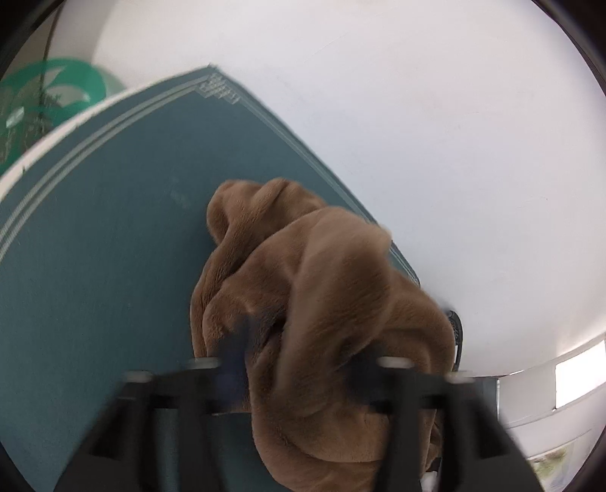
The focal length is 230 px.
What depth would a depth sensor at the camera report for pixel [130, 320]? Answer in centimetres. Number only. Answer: 11.8
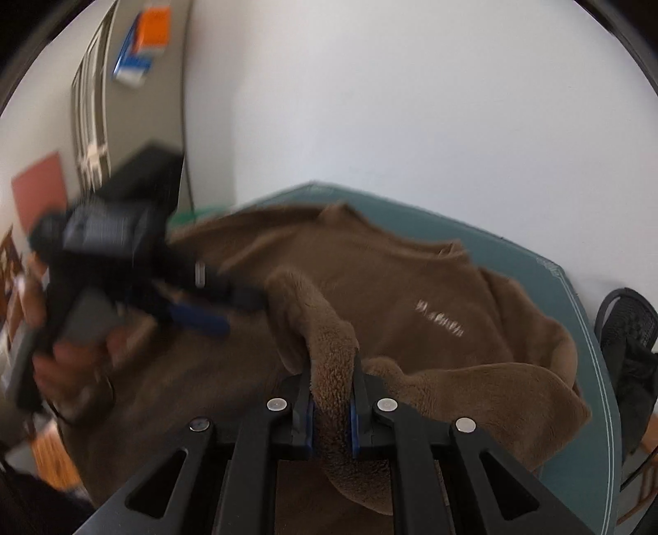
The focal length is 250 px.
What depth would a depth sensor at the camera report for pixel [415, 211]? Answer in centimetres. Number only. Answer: 61.8
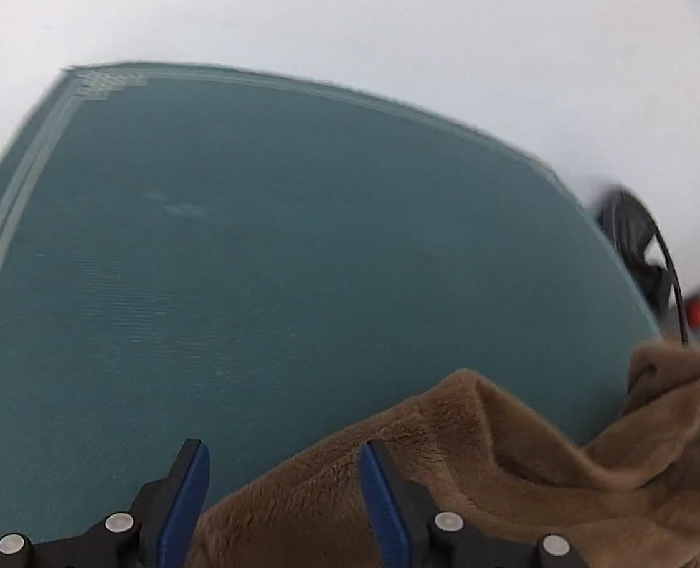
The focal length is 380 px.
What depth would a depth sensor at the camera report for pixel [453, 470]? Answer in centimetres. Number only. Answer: 16.7
